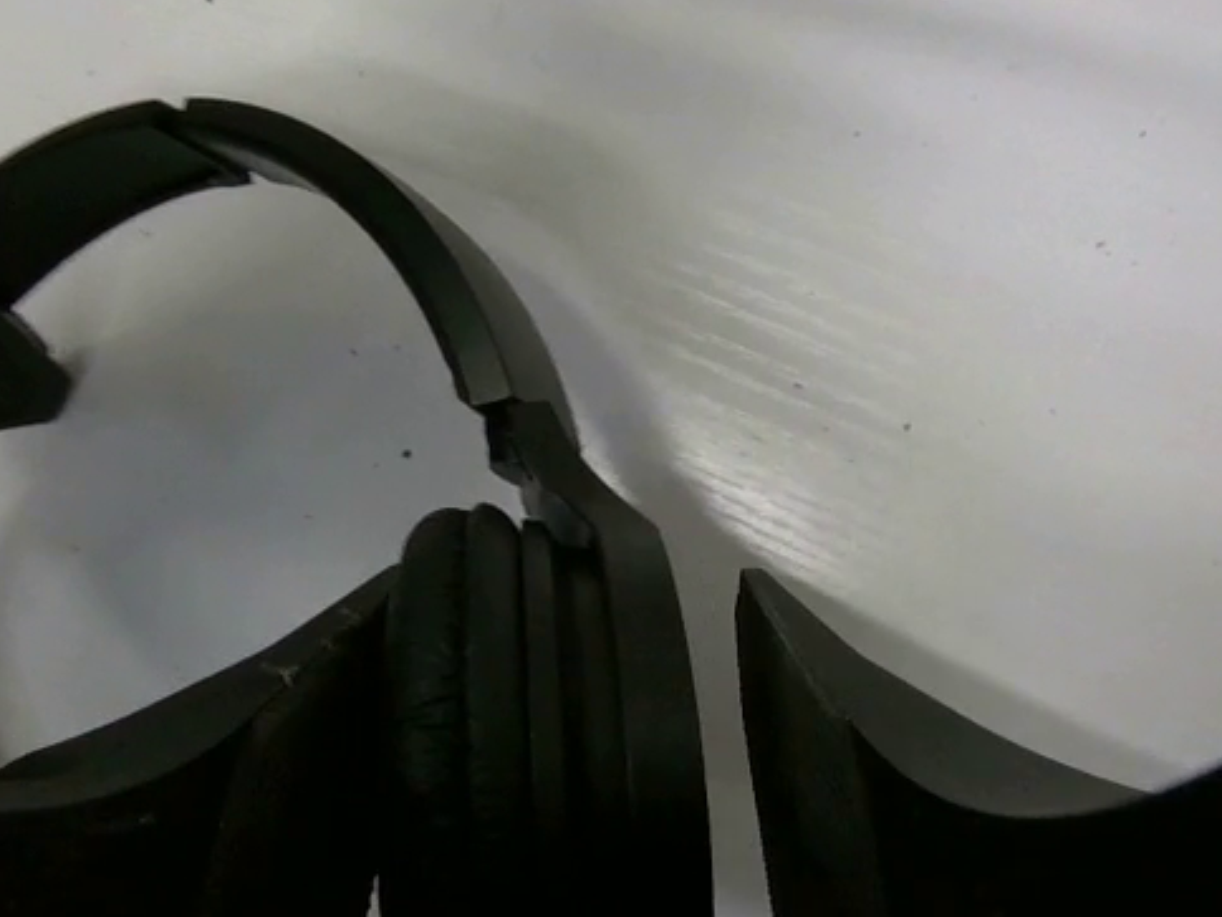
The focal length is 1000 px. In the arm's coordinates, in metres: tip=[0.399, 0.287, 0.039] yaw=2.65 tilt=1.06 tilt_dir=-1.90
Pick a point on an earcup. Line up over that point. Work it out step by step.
Earcup: pixel (453, 880)
Where the gripper would land: (574, 595)
Gap right in the image ~ 0.004 m
Gap up in the image ~ -0.029 m
Image right, in the arm's axes = (cos(yaw), sin(yaw)) = (cos(2.65), sin(2.65)) = (-0.882, 0.472)
Image up, in the arm's axes = (-sin(yaw), cos(yaw)) = (-0.472, -0.882)
Move = gap right * image right + gap up * image up = 0.004 * (-0.882, 0.472) + (-0.029) * (-0.472, -0.882) = (0.010, 0.027) m
New position = tip + move = (0.399, 0.287) + (0.010, 0.027) = (0.409, 0.314) m
Length of the move = sqrt(0.010**2 + 0.027**2) = 0.029 m
Lined up before the move (within 0.02 m)? 0.029 >= 0.02, so no
